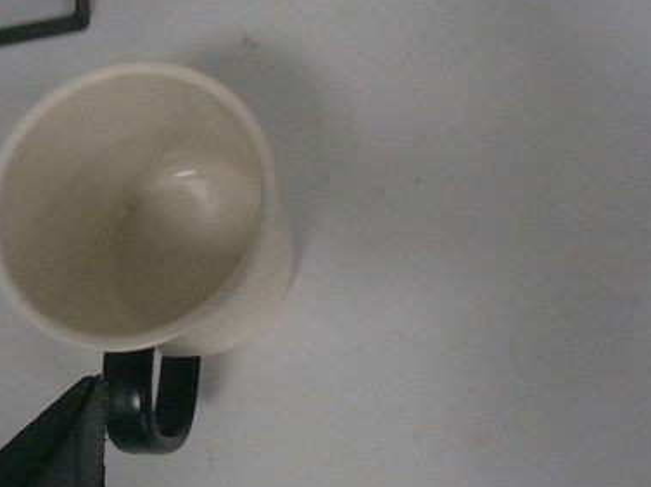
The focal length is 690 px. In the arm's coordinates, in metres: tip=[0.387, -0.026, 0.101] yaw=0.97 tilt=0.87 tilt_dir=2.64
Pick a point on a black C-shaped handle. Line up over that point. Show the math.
Black C-shaped handle: pixel (139, 429)
Where the gripper would land: (371, 434)
Gap right in the picture: about -0.071 m
Gap up in the picture: about -0.003 m
Picture right, in the arm's axes = (cos(yaw), sin(yaw)) = (cos(0.97), sin(0.97)) = (0.565, 0.825)
Picture up, in the arm's axes = (-sin(yaw), cos(yaw)) = (-0.825, 0.565)
Move = gap right * picture right + gap up * picture up = -0.071 * (0.565, 0.825) + (-0.003) * (-0.825, 0.565) = (-0.038, -0.060) m
Target = tip + move = (0.387, -0.026) + (-0.038, -0.060) = (0.349, -0.086) m
Distance to move = sqrt((-0.038)^2 + (-0.060)^2) = 0.071 m
Lined up already (within 0.02 m)? 0.071 >= 0.02, so no
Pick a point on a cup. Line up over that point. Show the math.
Cup: pixel (139, 234)
Where the gripper would land: (371, 434)
Gap right in the picture: about -0.098 m
Gap up in the picture: about 0.081 m
Picture right, in the arm's axes = (cos(yaw), sin(yaw)) = (cos(0.97), sin(0.97)) = (0.565, 0.825)
Picture up, in the arm's axes = (-sin(yaw), cos(yaw)) = (-0.825, 0.565)
Move = gap right * picture right + gap up * picture up = -0.098 * (0.565, 0.825) + 0.081 * (-0.825, 0.565) = (-0.122, -0.035) m
Target = tip + move = (0.387, -0.026) + (-0.122, -0.035) = (0.265, -0.061) m
Distance to move = sqrt((-0.122)^2 + (-0.035)^2) = 0.127 m
Lined up already (within 0.02 m)? 0.127 >= 0.02, so no
